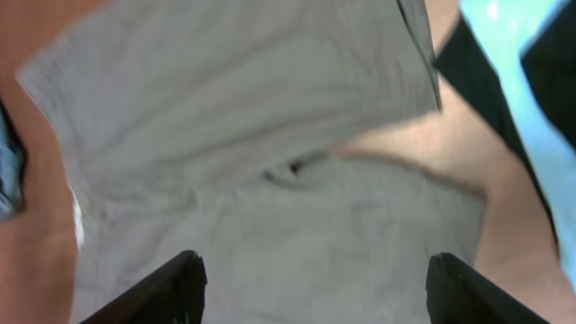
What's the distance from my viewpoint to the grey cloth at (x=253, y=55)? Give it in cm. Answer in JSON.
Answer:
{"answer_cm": 42.3}
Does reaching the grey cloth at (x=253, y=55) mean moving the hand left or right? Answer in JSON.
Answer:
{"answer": "left"}
